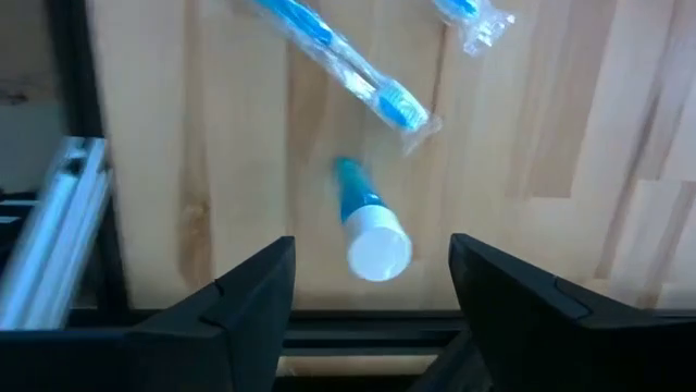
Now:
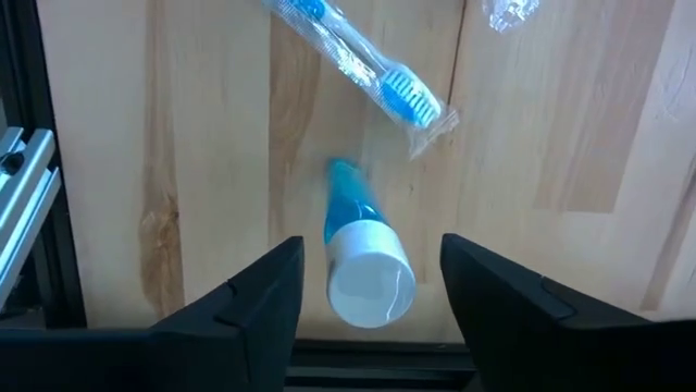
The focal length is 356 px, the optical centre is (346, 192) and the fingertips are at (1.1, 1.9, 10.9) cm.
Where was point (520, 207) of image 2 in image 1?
[494, 195]
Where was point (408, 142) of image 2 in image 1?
[401, 143]
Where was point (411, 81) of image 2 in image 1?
[402, 94]
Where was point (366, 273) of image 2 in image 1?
[376, 244]
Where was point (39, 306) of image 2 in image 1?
[94, 289]
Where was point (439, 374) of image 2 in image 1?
[427, 334]
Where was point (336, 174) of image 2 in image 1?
[345, 170]
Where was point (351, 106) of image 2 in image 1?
[354, 114]
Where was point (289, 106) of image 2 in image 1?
[302, 115]
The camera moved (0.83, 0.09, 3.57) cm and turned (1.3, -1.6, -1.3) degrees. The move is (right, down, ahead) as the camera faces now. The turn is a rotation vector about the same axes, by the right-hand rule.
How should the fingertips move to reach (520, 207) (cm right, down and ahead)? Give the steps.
Match in image 1: (494, 195)
Lens distortion: small, but the shift is too small to rely on once the turn is undone
Estimated depth ≈ 17.8 cm
Right of the camera = (x − centre x) × depth / focal length = (520 − 346) × 17.8 / 356 = 8.7 cm
Down from the camera = (y − centre y) × depth / focal length = (207 − 192) × 17.8 / 356 = 0.8 cm
Offset = (right, down, depth) − fingertips = (8.7, 0.8, 17.8) − (1.1, 1.9, 10.9) = (7.6, -1.1, 6.9) cm
If I closed now, would that point be between the fingertips? no
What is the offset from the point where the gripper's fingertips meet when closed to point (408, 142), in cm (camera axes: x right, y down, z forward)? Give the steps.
Match in image 1: (401, 143)
Lens distortion: small
Corrected for the turn = (401, 143) rotated by (-1.3, 1.6, 1.3) degrees = (412, 152)
Parallax in y = 152 − 142 = 10 px
Pixels from centre = 152 − 192 = -40 px
Depth = (focal length × move down − pixels from centre × move ahead) / parallax = (356 × 0.09 − (-40) × 3.57) / 10 = (32.04 − (-142.8)) / 10 = 174.84 / 10 = 17.5 cm
Right of the camera = (x − centre x) × depth / focal length = (408 − 346) × 17.5 / 356 = 3.0 cm
Down from the camera = (y − centre y) × depth / focal length = (142 − 192) × 17.5 / 356 = -2.5 cm
Offset = (right, down, depth) − fingertips = (3.0, -2.5, 17.5) − (1.1, 1.9, 10.9) = (1.9, -4.4, 6.6) cm
If I closed now, would that point be between the fingertips? no
